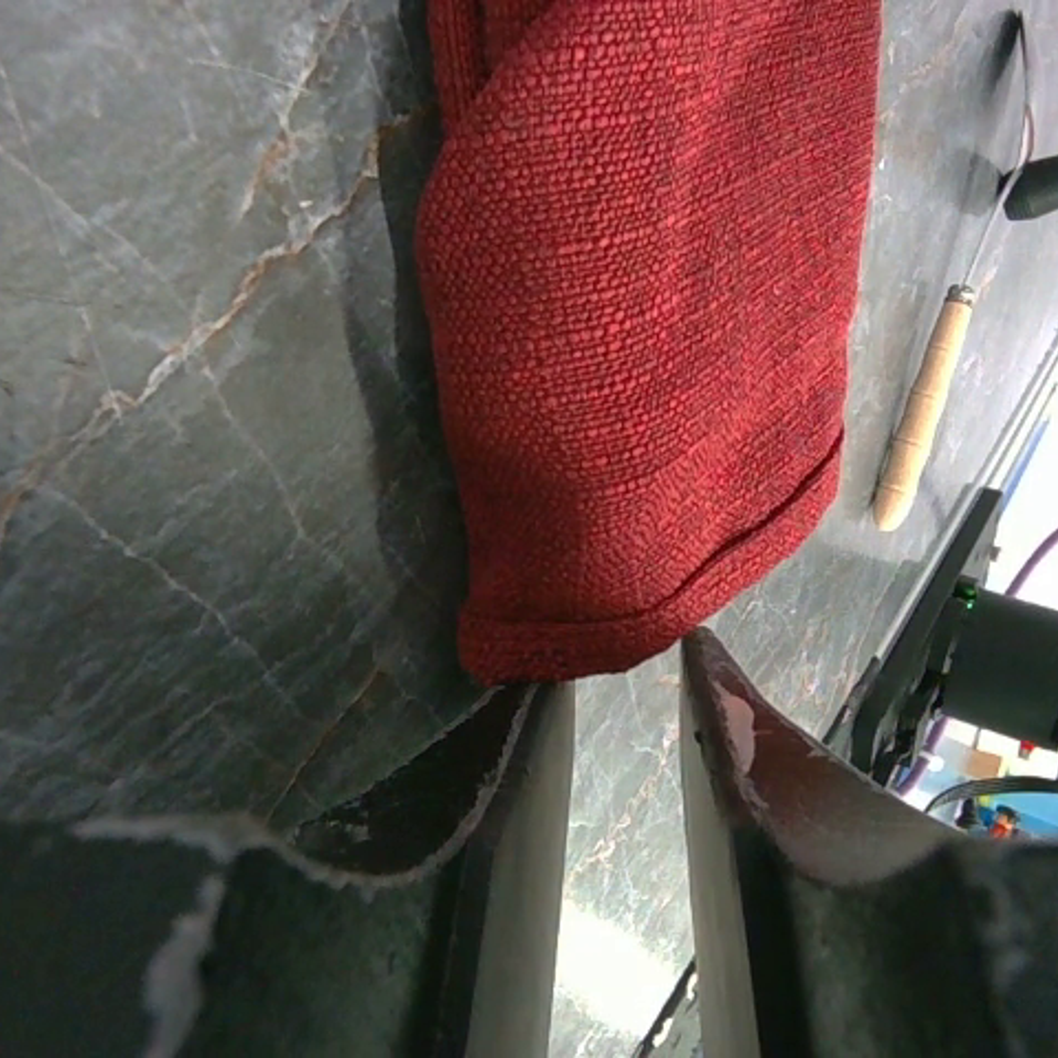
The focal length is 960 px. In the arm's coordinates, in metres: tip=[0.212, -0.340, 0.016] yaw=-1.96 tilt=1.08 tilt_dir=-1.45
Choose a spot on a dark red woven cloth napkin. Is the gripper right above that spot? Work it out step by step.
Dark red woven cloth napkin: at (642, 214)
Spot straight below the gripper: (563, 632)
Error right in the image ~ -0.021 m (measured parallel to the ground, though from here the point appears right of the landing spot)
Error up in the image ~ 0.068 m
Image right, in the arm's axes = (cos(yaw), sin(yaw)) = (cos(-1.96), sin(-1.96)) = (-0.379, -0.925)
Image up, in the arm's axes = (-sin(yaw), cos(yaw)) = (0.925, -0.379)
Move = error right * image right + error up * image up = -0.021 * (-0.379, -0.925) + 0.068 * (0.925, -0.379) = (0.071, -0.006) m
Goal = tip + move = (0.212, -0.340) + (0.071, -0.006) = (0.283, -0.346) m
Distance to move = sqrt(0.071**2 + (-0.006)**2) = 0.071 m
Lined up (within 0.02 m)? 0.071 >= 0.02, so no
